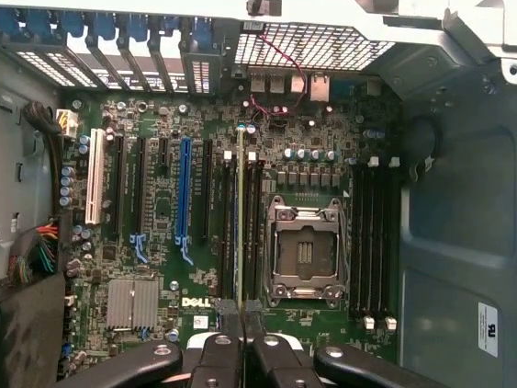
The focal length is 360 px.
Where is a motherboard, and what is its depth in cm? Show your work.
Pixel: (203, 201)
Edges: (73, 230), (398, 218)
Apparent size = √((398 − 73)² + (230 − 218)²) = 325 px
Physical size ≈ 30.9 cm
Distance = focal length × physical size / apparent size = 360 × 30.9 / 325 = 34.2 cm
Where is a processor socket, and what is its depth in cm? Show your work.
Pixel: (303, 255)
Edges: (304, 298), (307, 208)
Apparent size = √((307 − 304)² + (298 − 208)²) = 90 px
Physical size ≈ 8.4 cm
Distance = focal length × physical size / apparent size = 360 × 8.4 / 90 = 33.6 cm
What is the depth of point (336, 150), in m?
0.35
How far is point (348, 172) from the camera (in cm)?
35.1
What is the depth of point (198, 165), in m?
0.35
